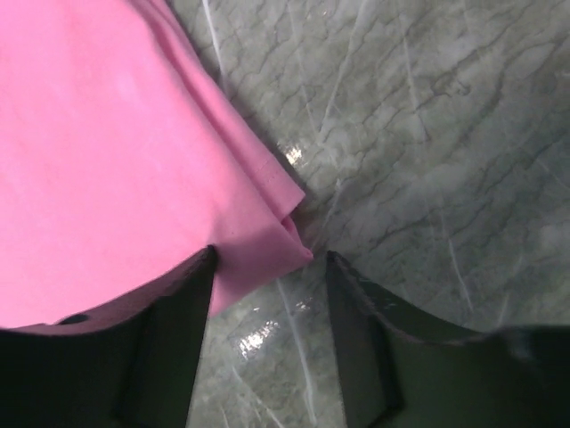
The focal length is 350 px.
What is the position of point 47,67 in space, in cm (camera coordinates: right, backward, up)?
(-10.1, -14.8, 6.4)

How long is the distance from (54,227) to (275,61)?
0.412 ft

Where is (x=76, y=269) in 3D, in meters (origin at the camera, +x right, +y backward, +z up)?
(-0.098, -0.163, -0.025)

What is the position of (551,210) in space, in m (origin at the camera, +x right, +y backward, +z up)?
(0.100, -0.128, 0.002)

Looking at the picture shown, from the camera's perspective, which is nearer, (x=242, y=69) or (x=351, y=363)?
(x=351, y=363)

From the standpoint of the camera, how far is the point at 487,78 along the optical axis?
0.13 meters

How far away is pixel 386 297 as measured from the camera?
0.307 ft

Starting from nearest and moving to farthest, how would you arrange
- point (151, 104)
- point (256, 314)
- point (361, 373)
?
1. point (361, 373)
2. point (151, 104)
3. point (256, 314)

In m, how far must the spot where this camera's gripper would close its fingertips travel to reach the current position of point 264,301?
0.03

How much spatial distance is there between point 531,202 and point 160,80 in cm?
15.0

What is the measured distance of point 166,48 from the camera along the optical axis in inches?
5.55

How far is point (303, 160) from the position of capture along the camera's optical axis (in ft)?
0.49

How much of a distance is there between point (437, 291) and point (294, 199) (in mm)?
71

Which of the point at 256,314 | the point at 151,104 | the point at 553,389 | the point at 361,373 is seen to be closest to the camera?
the point at 553,389

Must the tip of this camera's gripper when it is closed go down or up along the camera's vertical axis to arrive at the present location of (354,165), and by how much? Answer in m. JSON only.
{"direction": "up", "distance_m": 0.039}

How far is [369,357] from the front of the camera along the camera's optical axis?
77 millimetres

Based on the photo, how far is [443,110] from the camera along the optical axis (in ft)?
0.43

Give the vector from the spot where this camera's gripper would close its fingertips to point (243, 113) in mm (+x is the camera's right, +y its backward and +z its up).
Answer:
(-12, -4, 63)

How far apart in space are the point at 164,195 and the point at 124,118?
0.118ft

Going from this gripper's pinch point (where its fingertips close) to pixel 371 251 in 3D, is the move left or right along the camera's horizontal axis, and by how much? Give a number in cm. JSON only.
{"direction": "right", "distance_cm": 4.3}

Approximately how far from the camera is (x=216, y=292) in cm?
15.6

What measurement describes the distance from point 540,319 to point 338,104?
4.60 inches

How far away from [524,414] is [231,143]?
12.5 cm

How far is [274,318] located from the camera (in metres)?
0.17

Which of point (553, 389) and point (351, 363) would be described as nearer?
point (553, 389)

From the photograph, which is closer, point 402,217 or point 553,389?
point 553,389

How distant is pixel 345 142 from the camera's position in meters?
0.14
